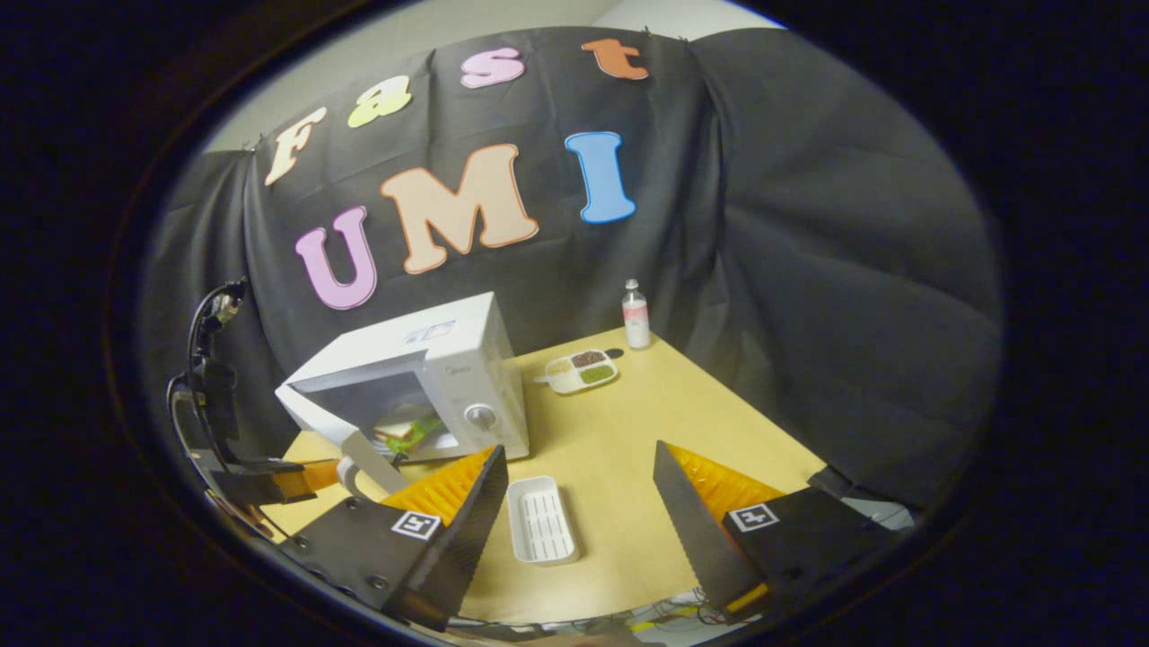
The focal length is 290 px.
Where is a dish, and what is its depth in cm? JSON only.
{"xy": [580, 369], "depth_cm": 66.6}
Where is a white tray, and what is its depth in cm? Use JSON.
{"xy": [541, 519], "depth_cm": 30.1}
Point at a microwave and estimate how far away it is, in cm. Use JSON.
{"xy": [432, 377], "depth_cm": 33.8}
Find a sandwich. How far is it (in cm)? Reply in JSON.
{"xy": [405, 432], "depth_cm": 40.7}
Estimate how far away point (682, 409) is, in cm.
46.5
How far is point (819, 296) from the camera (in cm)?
49.3
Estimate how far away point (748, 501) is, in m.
0.073
